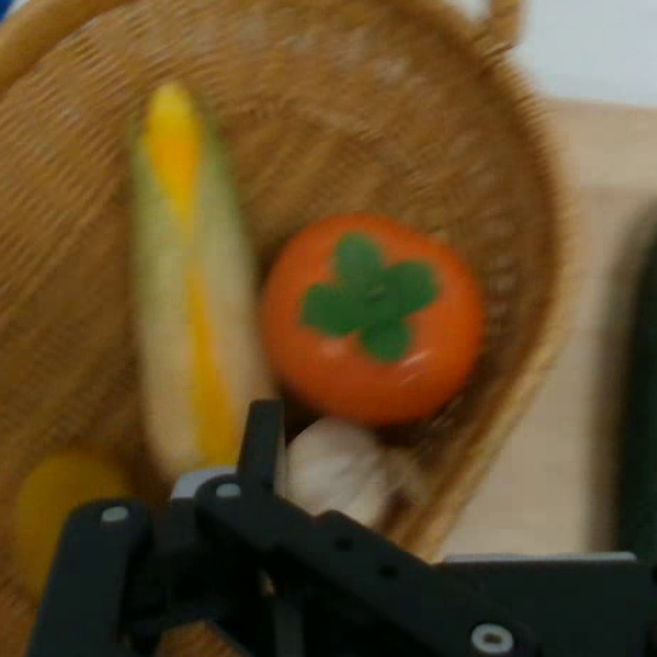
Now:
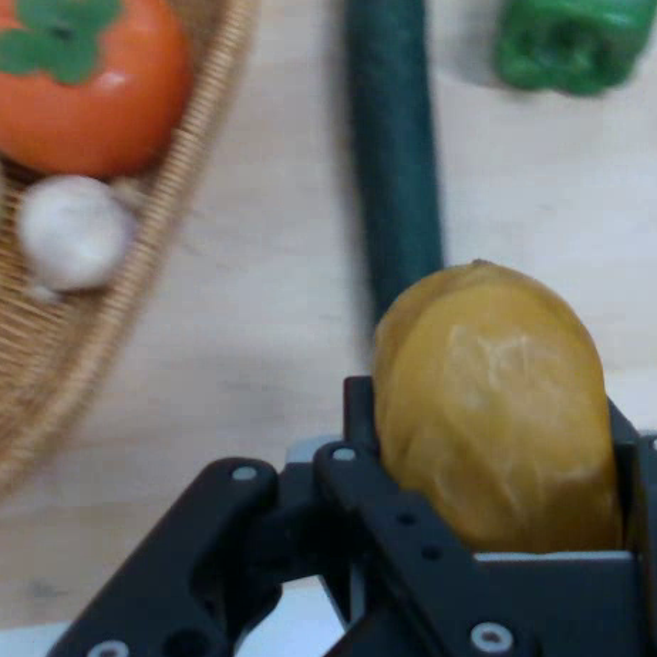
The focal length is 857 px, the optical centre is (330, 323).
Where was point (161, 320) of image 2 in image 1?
hidden
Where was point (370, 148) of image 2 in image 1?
[640, 469]
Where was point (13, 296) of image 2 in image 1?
hidden
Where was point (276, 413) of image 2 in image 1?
out of view
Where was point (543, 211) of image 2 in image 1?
out of view
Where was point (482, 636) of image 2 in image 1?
on the gripper
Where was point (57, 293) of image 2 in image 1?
hidden
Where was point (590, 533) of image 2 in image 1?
out of view
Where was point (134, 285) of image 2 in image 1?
hidden
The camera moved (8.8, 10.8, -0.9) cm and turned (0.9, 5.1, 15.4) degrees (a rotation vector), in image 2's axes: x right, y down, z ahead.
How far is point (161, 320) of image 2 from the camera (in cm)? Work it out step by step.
Match in image 1: hidden, so can't triangulate
Depth by eye ≈ 37.3 cm
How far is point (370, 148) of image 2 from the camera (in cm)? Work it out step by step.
Match in image 1: (640, 469)
Lens distortion: small
Without the rotation = (640, 469) rotated by (-0.9, -5.1, -15.4) degrees = (586, 403)
Disparity in y = 403 − 148 = 255 px
Pixels from centre = 403 − 323 = 80 px
Depth = (focal length × move down − pixels from centre × move ahead) ÷ disparity = (857 × 10.8 − 80 × (-0.9)) ÷ 255 = (9255.6 − (-72)) ÷ 255 = 9327.6 ÷ 255 = 36.6 cm
